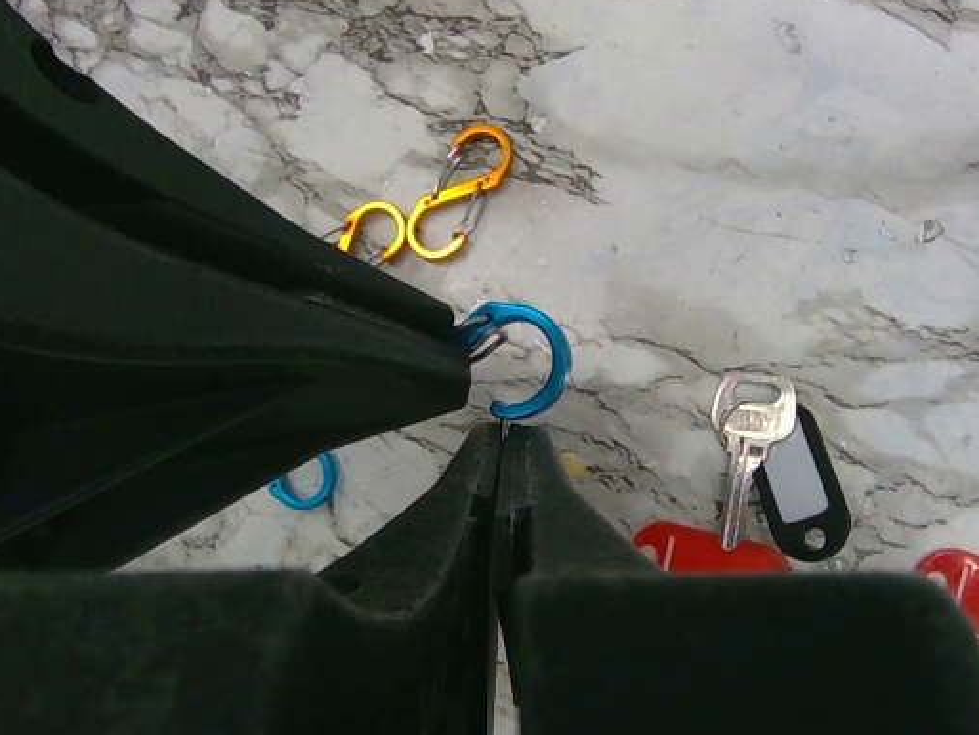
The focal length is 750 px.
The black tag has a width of 2.2 centimetres.
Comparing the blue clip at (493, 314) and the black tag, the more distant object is the black tag.
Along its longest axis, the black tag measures 3.5 centimetres.
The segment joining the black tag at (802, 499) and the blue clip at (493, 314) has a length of 11.4 centimetres.
